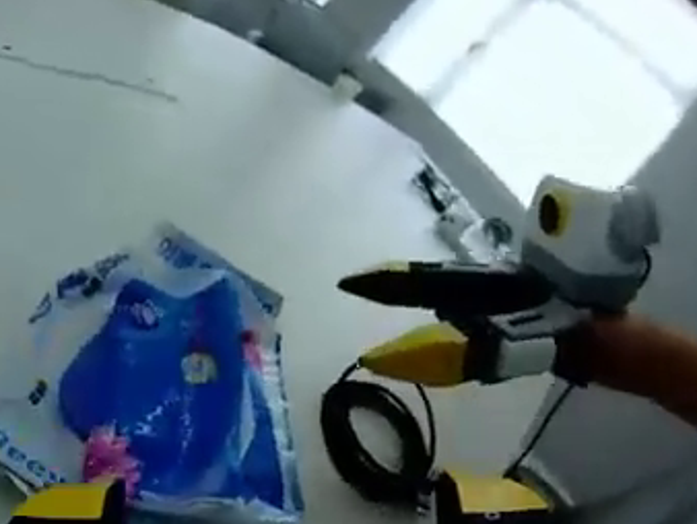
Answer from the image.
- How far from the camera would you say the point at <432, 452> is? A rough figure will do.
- about 325 millimetres
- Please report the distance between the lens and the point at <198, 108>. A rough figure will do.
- about 525 millimetres
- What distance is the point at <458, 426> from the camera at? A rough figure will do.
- about 428 millimetres
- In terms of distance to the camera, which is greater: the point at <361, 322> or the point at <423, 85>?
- the point at <423, 85>
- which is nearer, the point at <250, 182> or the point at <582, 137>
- the point at <250, 182>
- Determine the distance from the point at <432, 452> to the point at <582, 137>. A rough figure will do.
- about 2262 millimetres
